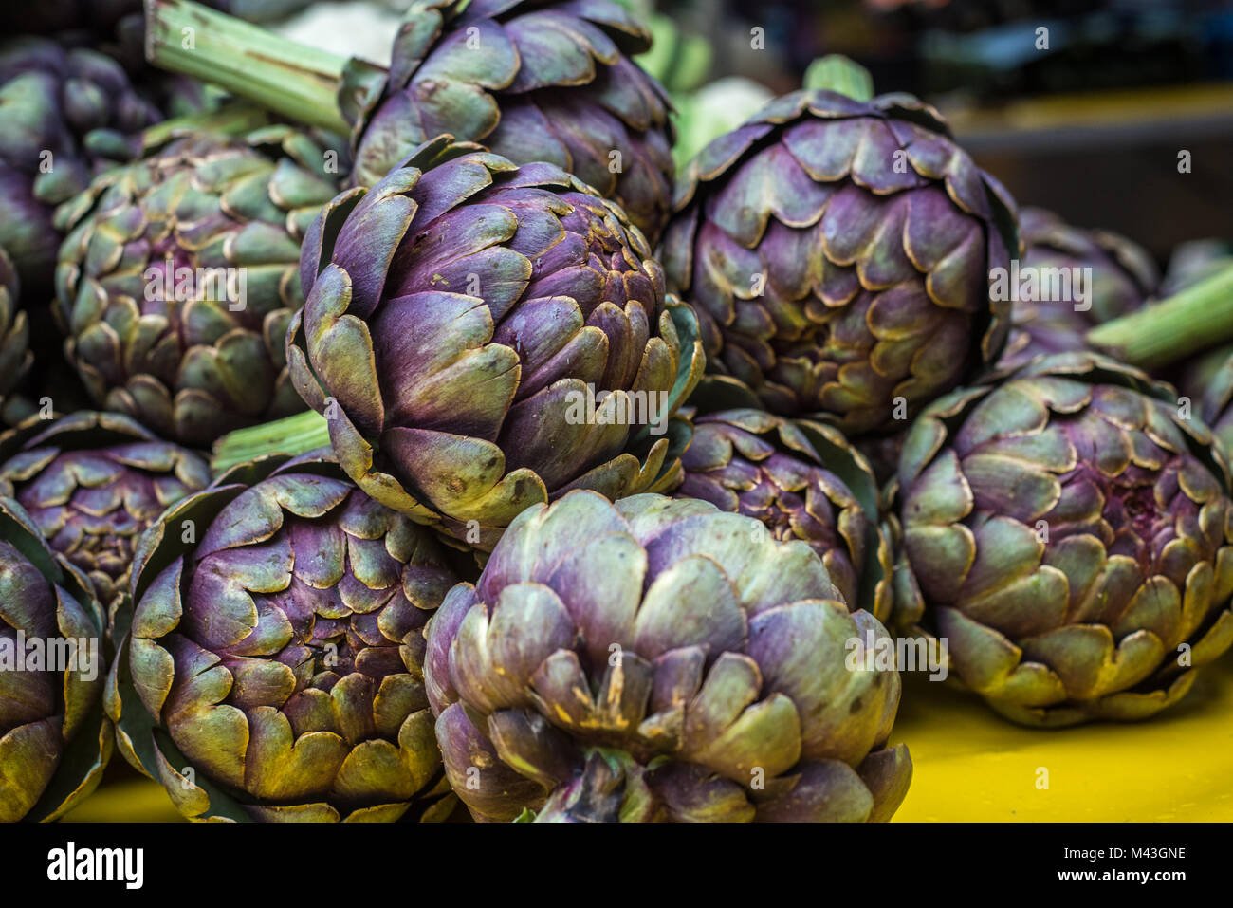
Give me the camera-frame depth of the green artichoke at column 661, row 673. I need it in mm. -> 372 millimeters
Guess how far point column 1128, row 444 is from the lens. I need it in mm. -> 492 millimeters
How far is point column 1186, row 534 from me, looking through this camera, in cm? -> 49 centimeters
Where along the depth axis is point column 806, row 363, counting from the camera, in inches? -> 20 inches
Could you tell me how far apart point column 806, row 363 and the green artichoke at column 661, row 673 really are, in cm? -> 15 centimeters
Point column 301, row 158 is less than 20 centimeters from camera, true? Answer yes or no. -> no
